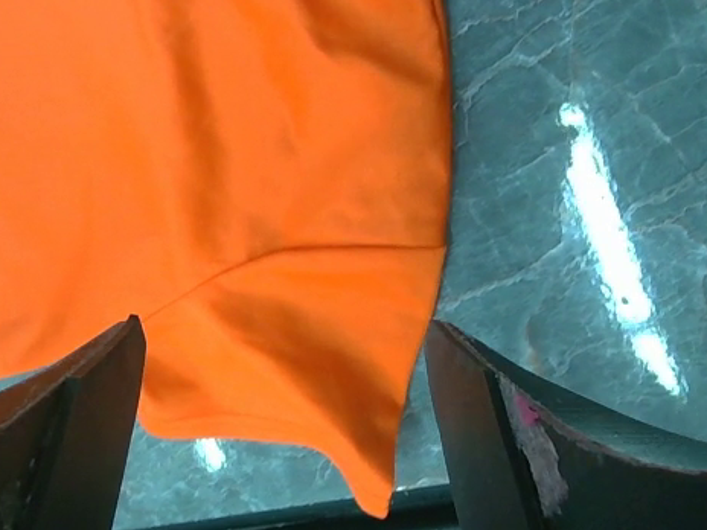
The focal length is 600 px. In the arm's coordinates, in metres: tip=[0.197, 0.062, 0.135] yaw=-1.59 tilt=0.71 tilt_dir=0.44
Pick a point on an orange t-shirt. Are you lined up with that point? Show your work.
Orange t-shirt: pixel (99, 104)
Spot straight below the gripper: (383, 240)
Error right in the image: about -0.143 m
Error up in the image: about 0.057 m
Image right, in the arm's axes = (cos(yaw), sin(yaw)) = (cos(-1.59), sin(-1.59)) = (-0.019, -1.000)
Image up, in the arm's axes = (-sin(yaw), cos(yaw)) = (1.000, -0.019)
Move = error right * image right + error up * image up = -0.143 * (-0.019, -1.000) + 0.057 * (1.000, -0.019) = (0.060, 0.142) m
Goal = tip + move = (0.197, 0.062) + (0.060, 0.142) = (0.257, 0.204) m
Length of the move = sqrt(0.060^2 + 0.142^2) = 0.154 m
Lined up (within 0.02 m)? 0.154 >= 0.02, so no
